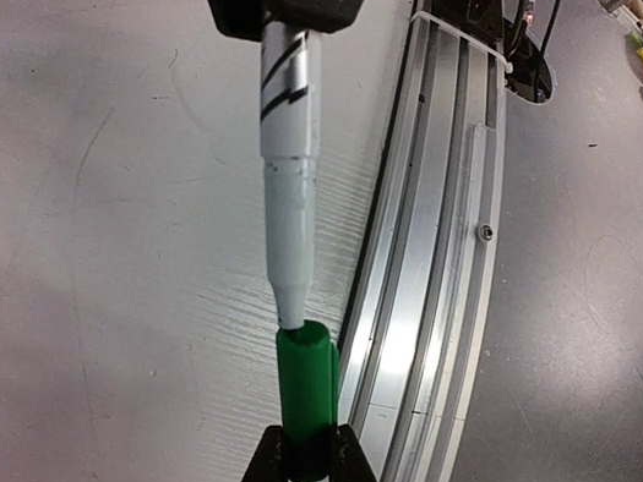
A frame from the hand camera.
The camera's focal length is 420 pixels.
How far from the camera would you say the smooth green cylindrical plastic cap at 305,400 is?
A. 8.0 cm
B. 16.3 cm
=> A
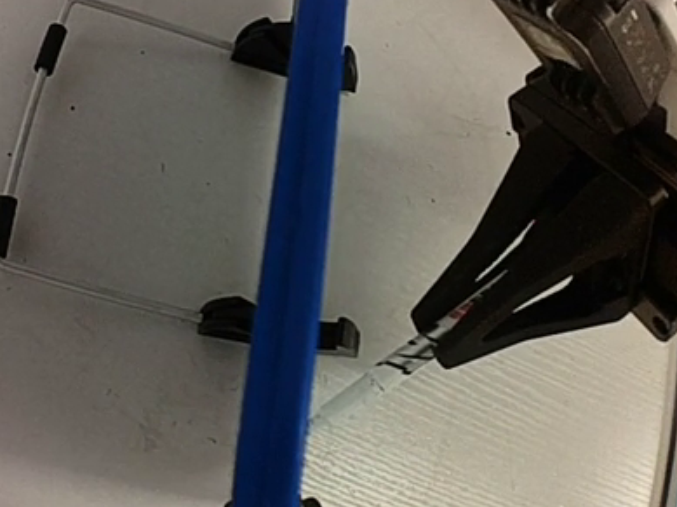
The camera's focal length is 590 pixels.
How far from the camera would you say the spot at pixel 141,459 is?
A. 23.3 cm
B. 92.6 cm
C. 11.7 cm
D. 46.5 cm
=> A
